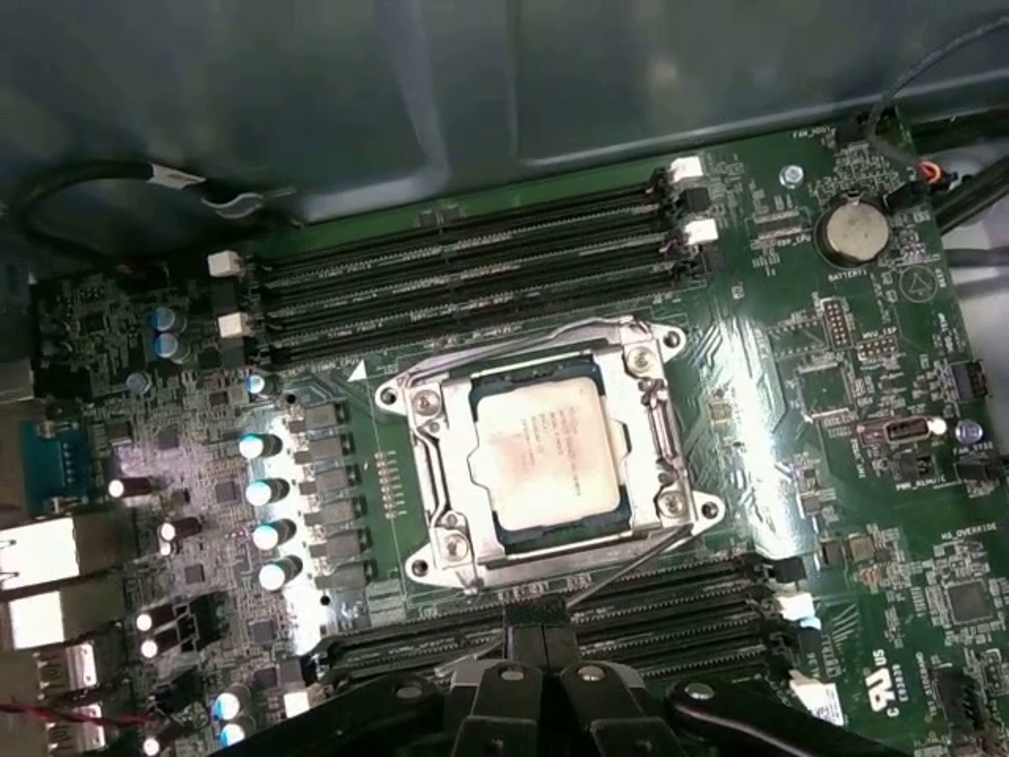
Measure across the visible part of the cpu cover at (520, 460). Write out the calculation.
True size ~ 8.3 cm
Endpoints: (420, 484), (675, 424)
Apparent size = sqrt((675 - 420)**2 + (484 - 424)**2) = 262 px
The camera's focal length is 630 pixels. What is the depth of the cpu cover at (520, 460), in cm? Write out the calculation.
Depth = focal length * true size / apparent size = 630 * 8.3 / 262 = 20.0 cm
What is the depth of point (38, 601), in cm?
17.4
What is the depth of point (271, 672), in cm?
19.7
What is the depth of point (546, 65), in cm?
15.2
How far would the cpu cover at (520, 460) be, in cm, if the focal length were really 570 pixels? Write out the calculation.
Depth = focal length * true size / apparent size = 570 * 8.3 / 262 = 18.1 cm
